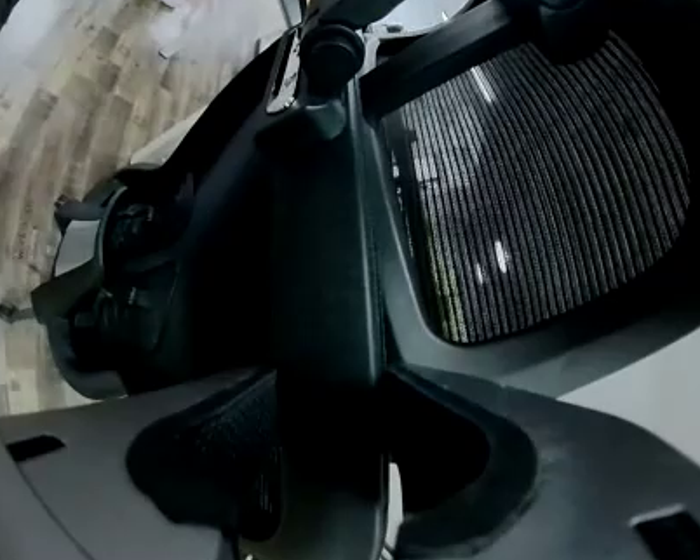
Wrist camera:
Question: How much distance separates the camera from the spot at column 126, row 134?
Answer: ~92.6 cm.

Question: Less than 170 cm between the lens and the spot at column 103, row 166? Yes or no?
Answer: Yes.

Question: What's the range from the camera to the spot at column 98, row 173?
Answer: ~81.8 cm.

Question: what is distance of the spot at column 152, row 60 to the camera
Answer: ~98.1 cm.

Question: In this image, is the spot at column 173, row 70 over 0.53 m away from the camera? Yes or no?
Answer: Yes.

